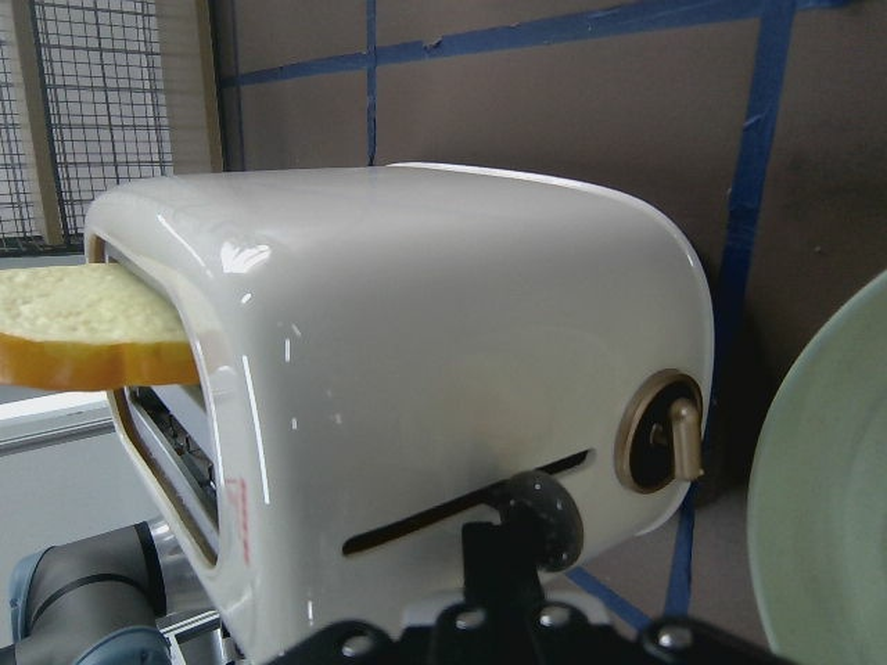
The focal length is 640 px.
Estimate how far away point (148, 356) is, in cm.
17.8
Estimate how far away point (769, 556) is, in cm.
19.3
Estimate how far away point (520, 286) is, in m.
0.17
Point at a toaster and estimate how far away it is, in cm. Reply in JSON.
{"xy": [417, 333], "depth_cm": 15.5}
